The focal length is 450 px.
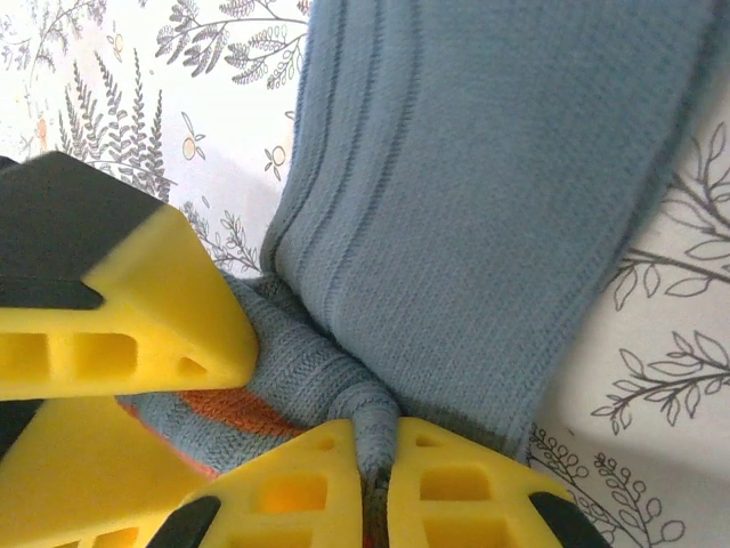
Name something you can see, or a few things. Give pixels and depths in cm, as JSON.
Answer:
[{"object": "flat leg", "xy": [491, 194], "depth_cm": 8.3}]

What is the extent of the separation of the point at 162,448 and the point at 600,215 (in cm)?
12.0

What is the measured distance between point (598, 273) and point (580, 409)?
0.026 metres

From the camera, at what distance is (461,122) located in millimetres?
84

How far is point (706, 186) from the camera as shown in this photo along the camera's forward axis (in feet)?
0.218

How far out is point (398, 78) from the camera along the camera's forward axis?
9.1 cm

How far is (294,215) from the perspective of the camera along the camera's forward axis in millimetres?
111

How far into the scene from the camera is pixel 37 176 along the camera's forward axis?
0.287 feet

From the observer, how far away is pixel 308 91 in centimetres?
10.7

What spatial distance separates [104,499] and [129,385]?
0.045m

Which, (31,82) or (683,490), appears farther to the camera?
(31,82)

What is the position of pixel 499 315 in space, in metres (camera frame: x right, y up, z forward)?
(0.025, -0.008, 0.085)

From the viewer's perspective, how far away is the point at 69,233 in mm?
76

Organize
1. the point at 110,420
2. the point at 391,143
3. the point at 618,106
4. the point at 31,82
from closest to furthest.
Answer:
the point at 618,106, the point at 391,143, the point at 110,420, the point at 31,82

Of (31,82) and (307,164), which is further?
(31,82)

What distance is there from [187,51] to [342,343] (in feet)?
0.400

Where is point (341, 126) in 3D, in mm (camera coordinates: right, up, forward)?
(-6, 34, 102)

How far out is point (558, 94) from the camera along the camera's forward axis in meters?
0.074
